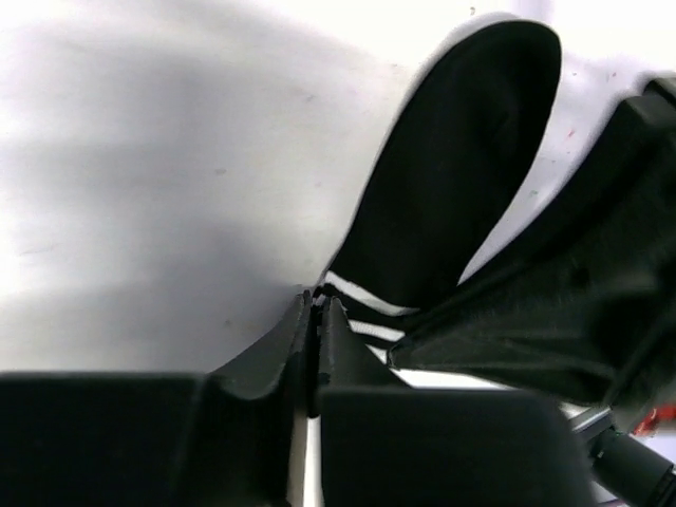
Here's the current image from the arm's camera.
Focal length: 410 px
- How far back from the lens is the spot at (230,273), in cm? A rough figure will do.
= 13
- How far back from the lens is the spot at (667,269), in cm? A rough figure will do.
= 11
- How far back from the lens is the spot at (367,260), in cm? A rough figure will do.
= 16
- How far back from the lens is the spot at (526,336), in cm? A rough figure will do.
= 15
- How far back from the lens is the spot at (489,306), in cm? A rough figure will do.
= 14
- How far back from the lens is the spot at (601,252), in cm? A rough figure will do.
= 12
